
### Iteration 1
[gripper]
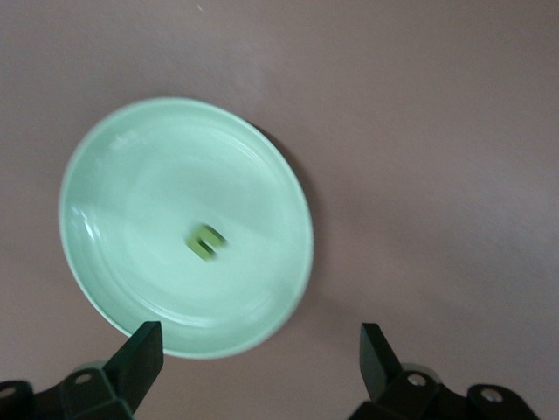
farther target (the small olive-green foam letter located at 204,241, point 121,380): small olive-green foam letter located at 204,241

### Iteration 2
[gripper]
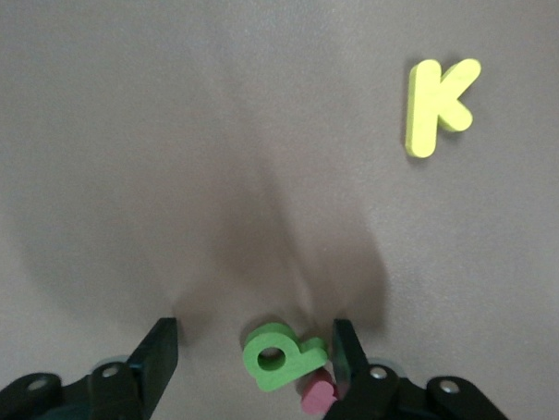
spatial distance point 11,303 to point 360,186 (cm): 15.5
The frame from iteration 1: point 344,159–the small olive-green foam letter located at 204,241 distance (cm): 12.5
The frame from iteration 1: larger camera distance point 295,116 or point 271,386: point 271,386
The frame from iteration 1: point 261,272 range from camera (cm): 26.9
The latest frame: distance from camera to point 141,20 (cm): 13.1
